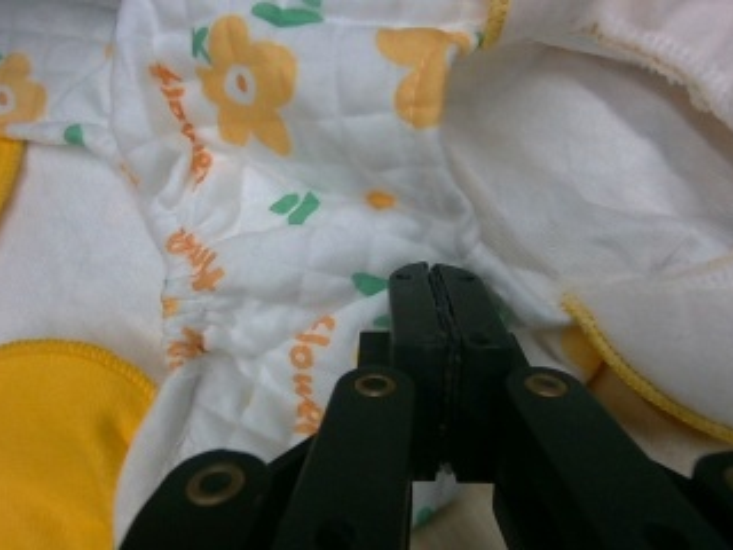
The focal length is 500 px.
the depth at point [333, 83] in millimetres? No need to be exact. 92
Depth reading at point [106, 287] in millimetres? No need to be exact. 107
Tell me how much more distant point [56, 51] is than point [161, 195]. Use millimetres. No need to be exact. 26
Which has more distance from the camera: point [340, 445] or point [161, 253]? point [161, 253]
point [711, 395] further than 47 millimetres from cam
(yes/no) Yes.
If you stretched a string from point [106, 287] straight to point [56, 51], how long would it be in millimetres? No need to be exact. 70
